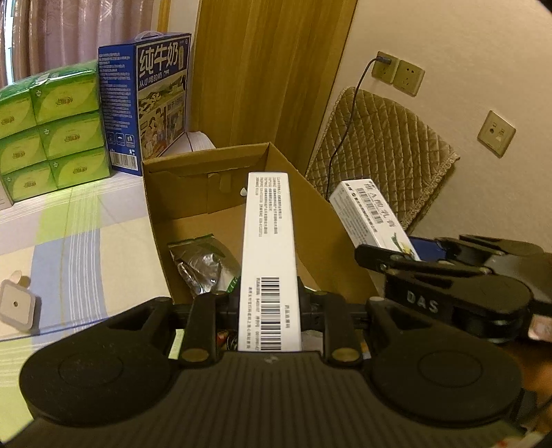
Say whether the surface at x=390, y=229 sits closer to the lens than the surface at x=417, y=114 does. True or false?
True.
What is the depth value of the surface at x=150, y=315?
7.9 cm.
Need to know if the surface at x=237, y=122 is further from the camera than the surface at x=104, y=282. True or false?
True.
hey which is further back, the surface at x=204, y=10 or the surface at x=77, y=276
The surface at x=204, y=10.
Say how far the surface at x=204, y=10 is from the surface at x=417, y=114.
61.4 cm.
